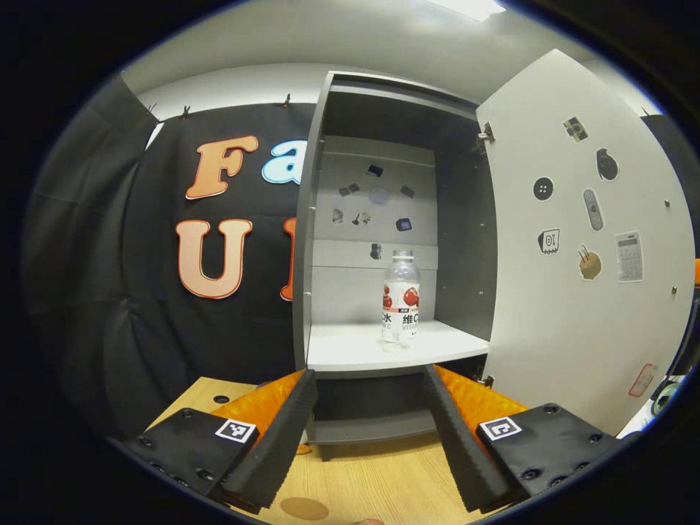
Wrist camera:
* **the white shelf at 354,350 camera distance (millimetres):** 375
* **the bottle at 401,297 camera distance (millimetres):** 375
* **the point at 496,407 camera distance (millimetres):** 74
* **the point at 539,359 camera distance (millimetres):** 234
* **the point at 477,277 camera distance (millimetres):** 456
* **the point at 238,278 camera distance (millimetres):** 723
